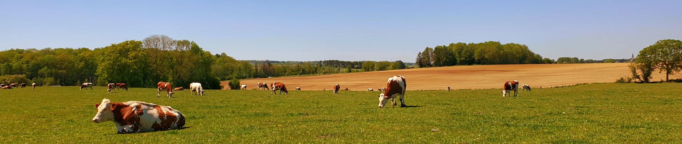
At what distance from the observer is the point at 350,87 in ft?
256

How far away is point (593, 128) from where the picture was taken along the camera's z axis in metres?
10.4

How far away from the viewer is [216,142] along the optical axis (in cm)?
891

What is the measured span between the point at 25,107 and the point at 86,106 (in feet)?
9.08

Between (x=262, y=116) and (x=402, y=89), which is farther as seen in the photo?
(x=402, y=89)

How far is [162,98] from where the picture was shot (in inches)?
1111

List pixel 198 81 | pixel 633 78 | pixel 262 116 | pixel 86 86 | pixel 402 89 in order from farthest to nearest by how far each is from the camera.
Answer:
pixel 198 81
pixel 633 78
pixel 86 86
pixel 402 89
pixel 262 116

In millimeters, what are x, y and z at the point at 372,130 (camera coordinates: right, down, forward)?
(895, 1655, 10560)

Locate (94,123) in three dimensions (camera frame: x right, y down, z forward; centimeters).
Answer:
(-876, 182, 1323)

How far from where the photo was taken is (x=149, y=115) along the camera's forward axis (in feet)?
35.4

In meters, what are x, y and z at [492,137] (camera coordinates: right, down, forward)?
(3.64, 1.58, 9.01)

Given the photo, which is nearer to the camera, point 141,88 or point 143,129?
point 143,129

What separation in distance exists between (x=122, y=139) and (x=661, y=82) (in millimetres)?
67582

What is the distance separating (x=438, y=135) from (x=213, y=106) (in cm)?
1406

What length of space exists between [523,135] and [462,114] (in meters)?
5.85

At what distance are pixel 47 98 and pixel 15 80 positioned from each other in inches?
2194

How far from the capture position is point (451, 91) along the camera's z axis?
4706 centimetres

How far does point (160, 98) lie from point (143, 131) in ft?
63.4

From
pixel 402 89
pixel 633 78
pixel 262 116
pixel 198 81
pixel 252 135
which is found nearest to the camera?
pixel 252 135

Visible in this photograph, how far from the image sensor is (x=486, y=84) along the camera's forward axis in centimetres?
7326

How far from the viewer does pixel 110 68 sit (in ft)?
202

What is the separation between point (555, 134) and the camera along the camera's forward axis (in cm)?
951
